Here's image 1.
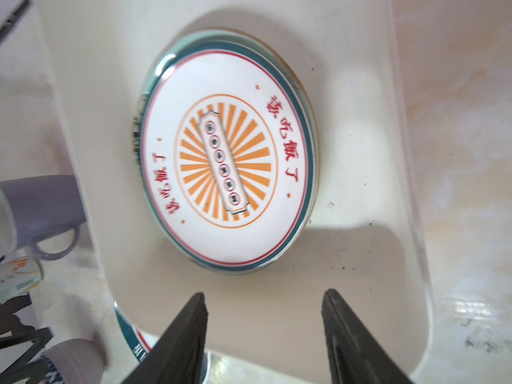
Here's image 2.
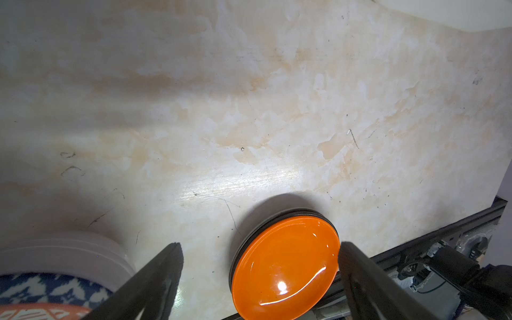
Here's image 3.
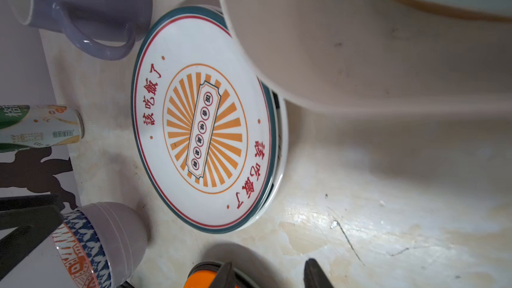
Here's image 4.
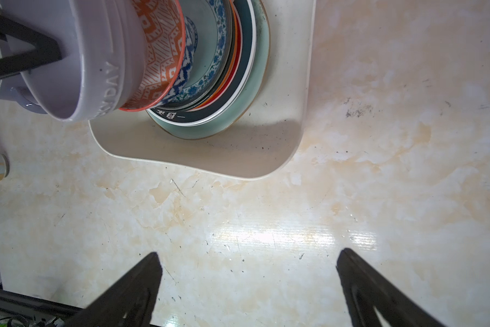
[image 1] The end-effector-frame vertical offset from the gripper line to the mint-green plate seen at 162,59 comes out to 3 inches up.
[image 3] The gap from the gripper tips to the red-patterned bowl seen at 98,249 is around 10 inches.
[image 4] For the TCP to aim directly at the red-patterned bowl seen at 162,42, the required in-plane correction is 3 inches left and 4 inches up.
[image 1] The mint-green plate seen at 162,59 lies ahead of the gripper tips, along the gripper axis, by 7 inches.
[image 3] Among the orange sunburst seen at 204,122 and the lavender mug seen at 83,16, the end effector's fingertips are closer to the orange sunburst.
